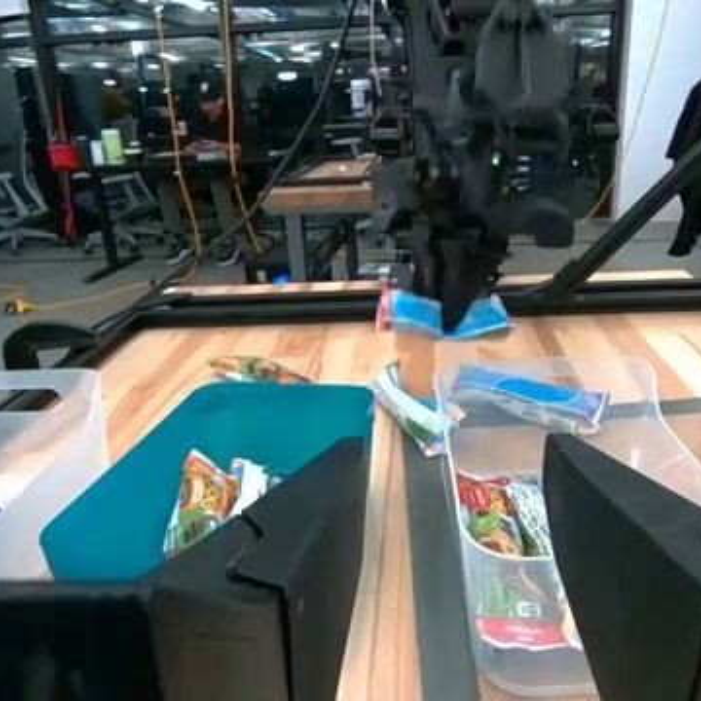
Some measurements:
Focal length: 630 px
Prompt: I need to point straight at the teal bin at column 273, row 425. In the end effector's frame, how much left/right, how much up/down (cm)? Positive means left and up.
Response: 10.1, -14.0

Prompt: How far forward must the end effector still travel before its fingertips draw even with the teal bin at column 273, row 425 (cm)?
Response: 30.1

